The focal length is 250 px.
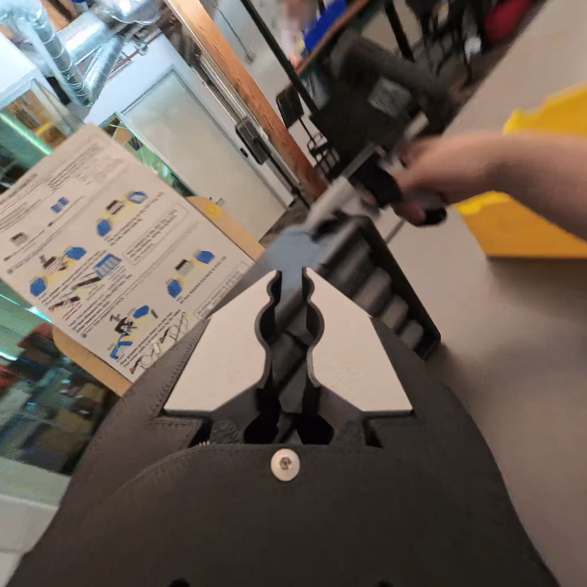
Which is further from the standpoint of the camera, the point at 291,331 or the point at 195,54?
the point at 195,54

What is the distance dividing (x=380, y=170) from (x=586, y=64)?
776 millimetres

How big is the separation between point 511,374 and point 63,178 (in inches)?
27.42

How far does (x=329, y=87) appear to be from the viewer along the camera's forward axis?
2.139 m

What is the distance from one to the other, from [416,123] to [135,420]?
0.975ft

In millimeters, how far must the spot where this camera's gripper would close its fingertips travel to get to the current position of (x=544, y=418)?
269

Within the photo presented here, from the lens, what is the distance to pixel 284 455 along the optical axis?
52mm

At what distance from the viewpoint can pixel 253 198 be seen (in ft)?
13.365

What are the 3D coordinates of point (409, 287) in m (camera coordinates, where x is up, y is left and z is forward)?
(0.006, -0.126, 0.268)

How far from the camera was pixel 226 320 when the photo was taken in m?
0.094

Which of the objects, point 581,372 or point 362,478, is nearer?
point 362,478

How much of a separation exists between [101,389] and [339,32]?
488.9cm

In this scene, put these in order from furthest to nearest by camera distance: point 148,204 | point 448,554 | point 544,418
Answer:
1. point 148,204
2. point 544,418
3. point 448,554

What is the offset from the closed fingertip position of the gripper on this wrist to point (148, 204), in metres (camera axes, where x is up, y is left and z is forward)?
(0.136, 0.245, 0.266)

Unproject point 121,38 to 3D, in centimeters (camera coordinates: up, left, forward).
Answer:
(265.8, 179.1, 256.9)

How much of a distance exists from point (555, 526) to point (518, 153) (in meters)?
0.288

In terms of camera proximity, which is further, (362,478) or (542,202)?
(542,202)

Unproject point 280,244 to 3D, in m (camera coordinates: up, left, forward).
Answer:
(0.065, 0.017, 0.327)

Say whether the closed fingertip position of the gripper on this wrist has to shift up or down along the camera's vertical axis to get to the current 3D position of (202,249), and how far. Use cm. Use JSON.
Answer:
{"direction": "up", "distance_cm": 6.3}

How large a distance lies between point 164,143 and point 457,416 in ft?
14.114

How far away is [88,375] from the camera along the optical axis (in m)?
3.659

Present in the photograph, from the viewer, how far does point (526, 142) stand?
0.656 feet

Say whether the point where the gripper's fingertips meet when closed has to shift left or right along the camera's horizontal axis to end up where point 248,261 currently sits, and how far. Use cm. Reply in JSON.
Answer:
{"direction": "left", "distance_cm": 8.1}

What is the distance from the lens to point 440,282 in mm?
391

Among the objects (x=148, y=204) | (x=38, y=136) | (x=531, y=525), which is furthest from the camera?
(x=38, y=136)

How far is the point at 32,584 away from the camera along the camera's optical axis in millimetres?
39

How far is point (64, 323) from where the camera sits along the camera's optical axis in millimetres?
378
